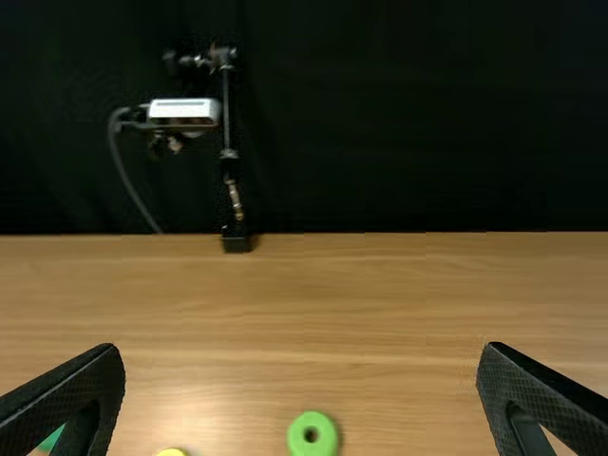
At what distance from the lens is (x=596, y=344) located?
0.437 metres

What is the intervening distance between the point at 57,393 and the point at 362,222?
27.74 inches

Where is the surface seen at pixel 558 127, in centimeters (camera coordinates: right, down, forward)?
(40.7, -16.0, 57.1)

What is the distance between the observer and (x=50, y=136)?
2.268 feet

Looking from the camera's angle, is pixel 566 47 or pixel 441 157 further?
pixel 441 157

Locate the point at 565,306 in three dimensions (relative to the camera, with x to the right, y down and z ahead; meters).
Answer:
(0.352, 0.101, 0.480)

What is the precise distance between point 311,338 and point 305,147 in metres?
0.342

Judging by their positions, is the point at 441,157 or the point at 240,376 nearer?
the point at 240,376

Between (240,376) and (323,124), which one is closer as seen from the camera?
(240,376)

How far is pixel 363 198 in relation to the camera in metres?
0.713

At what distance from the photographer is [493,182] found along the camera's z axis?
2.129 feet

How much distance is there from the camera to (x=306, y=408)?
0.417 meters

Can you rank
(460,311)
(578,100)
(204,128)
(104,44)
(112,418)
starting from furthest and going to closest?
(104,44) → (578,100) → (460,311) → (204,128) → (112,418)

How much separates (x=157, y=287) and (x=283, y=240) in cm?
21.9

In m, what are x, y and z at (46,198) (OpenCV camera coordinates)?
(-0.547, -0.069, 0.793)

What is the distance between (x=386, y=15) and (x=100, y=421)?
572mm

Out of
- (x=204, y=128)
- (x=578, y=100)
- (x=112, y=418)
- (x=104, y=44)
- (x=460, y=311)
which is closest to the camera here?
(x=112, y=418)

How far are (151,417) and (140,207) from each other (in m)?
0.461

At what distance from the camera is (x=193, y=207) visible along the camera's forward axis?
30.08 inches

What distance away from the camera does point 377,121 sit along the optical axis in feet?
2.009

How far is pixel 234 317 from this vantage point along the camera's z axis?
52.5 centimetres

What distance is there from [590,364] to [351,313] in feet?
0.918

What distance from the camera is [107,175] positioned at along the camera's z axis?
0.734 metres
